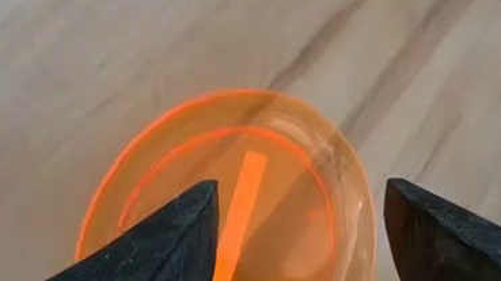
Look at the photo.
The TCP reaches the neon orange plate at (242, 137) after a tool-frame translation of 0.020 m to the left, 0.021 m down and 0.099 m forward.
